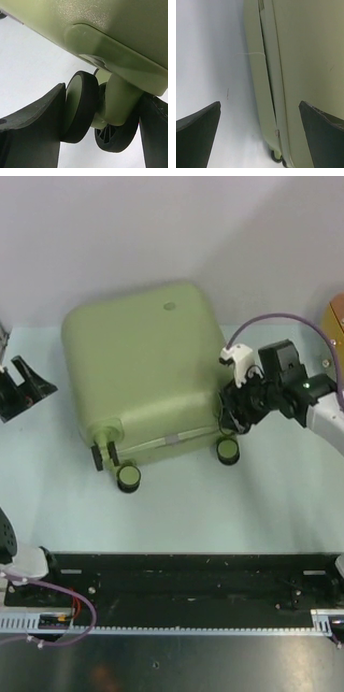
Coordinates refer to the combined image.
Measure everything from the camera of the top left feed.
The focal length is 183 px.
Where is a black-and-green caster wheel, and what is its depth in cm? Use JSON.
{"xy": [80, 104], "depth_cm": 11.8}
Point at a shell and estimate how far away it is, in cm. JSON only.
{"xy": [139, 1], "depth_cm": 8.0}
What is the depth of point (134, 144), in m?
0.314
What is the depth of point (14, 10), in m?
0.092
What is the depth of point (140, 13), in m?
0.082
